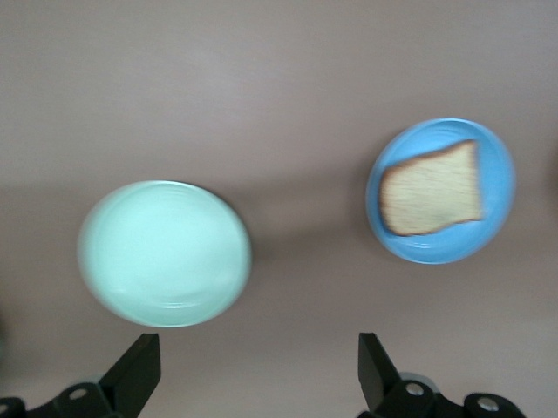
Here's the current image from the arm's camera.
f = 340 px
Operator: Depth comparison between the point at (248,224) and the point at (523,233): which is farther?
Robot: The point at (523,233)
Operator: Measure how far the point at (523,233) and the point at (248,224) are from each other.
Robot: 427 mm
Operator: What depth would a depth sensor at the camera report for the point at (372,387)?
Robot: 125 mm
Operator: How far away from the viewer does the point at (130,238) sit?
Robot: 429 mm
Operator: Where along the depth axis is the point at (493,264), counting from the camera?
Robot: 528 mm
